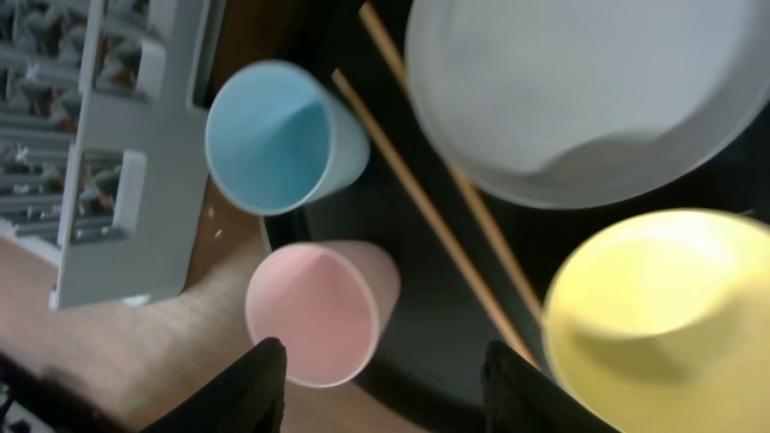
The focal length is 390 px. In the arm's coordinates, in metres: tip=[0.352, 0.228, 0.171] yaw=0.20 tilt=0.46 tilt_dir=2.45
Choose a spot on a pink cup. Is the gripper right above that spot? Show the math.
Pink cup: at (325, 286)
Where the gripper would land: (460, 250)
Error right in the picture ≈ -0.080 m
Error up in the picture ≈ -0.022 m
Picture right, in the arm's axes = (cos(yaw), sin(yaw)) = (cos(0.20), sin(0.20)) = (0.980, 0.199)
Picture up, in the arm's axes = (-sin(yaw), cos(yaw)) = (-0.199, 0.980)
Move = error right · picture right + error up · picture up = -0.080 · (0.980, 0.199) + (-0.022) · (-0.199, 0.980) = (-0.074, -0.037) m
Goal = tip + move = (0.352, 0.228) + (-0.074, -0.037) = (0.278, 0.191) m
Length of the move = √((-0.074)² + (-0.037)²) = 0.083 m
Lined up (within 0.02 m)? 0.083 ≥ 0.02, so no
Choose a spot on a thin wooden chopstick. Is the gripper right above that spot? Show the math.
Thin wooden chopstick: at (380, 36)
Where the gripper would land: (460, 250)
Error right in the picture ≈ -0.054 m
Error up in the picture ≈ 0.142 m
Picture right, in the arm's axes = (cos(yaw), sin(yaw)) = (cos(0.20), sin(0.20)) = (0.980, 0.199)
Picture up, in the arm's axes = (-sin(yaw), cos(yaw)) = (-0.199, 0.980)
Move = error right · picture right + error up · picture up = -0.054 · (0.980, 0.199) + 0.142 · (-0.199, 0.980) = (-0.081, 0.128) m
Goal = tip + move = (0.352, 0.228) + (-0.081, 0.128) = (0.271, 0.356) m
Length of the move = √((-0.081)² + 0.128²) = 0.151 m
Lined up (within 0.02 m)? 0.151 ≥ 0.02, so no
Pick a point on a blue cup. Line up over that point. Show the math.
Blue cup: at (286, 142)
Where the gripper would land: (460, 250)
Error right in the picture ≈ -0.109 m
Error up in the picture ≈ 0.070 m
Picture right, in the arm's axes = (cos(yaw), sin(yaw)) = (cos(0.20), sin(0.20)) = (0.980, 0.199)
Picture up, in the arm's axes = (-sin(yaw), cos(yaw)) = (-0.199, 0.980)
Move = error right · picture right + error up · picture up = -0.109 · (0.980, 0.199) + 0.070 · (-0.199, 0.980) = (-0.121, 0.047) m
Goal = tip + move = (0.352, 0.228) + (-0.121, 0.047) = (0.231, 0.275) m
Length of the move = √((-0.121)² + 0.047²) = 0.130 m
Lined up to begin with (within 0.02 m)? 0.130 ≥ 0.02, so no
